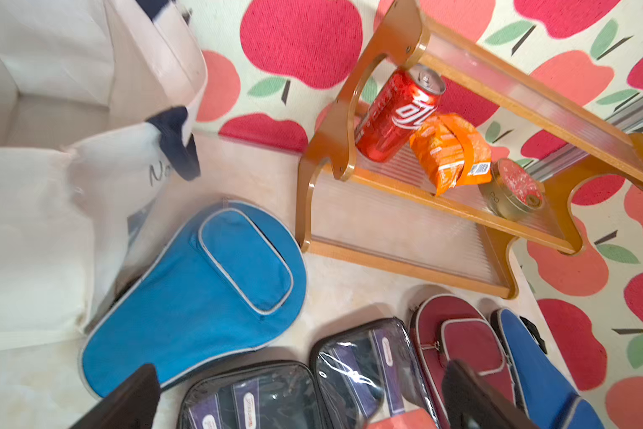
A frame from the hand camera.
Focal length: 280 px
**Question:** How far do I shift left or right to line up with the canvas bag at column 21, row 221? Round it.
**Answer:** 16 cm to the left

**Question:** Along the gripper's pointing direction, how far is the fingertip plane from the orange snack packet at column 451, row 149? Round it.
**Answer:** 34 cm

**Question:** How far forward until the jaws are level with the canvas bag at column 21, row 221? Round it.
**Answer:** 9 cm

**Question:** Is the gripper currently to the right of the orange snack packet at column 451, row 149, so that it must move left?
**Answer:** no

